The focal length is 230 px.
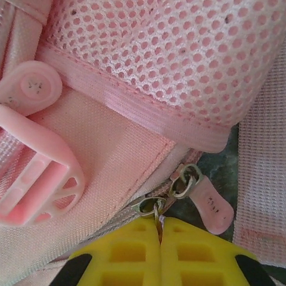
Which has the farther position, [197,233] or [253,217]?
[253,217]

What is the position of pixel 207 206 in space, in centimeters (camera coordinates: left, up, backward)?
(-2.6, -2.5, -9.1)

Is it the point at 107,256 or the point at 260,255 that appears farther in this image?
the point at 260,255

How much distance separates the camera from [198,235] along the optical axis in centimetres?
7.3

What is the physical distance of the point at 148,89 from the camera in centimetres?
7.6

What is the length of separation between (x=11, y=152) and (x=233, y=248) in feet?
0.241

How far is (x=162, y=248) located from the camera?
67 mm

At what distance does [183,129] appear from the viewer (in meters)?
0.074

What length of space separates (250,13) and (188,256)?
0.240 feet

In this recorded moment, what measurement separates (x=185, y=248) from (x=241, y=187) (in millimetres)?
43

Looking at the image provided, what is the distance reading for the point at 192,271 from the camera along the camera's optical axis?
0.057 m

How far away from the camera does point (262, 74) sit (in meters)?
0.070

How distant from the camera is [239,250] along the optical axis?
0.211 feet

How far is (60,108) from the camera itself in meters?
0.086

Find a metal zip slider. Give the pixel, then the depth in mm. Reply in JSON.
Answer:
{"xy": [148, 206], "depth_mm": 90}

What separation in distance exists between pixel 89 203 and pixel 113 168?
1.4 centimetres

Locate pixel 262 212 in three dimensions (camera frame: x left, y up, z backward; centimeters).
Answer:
(-5.0, -2.9, -9.4)
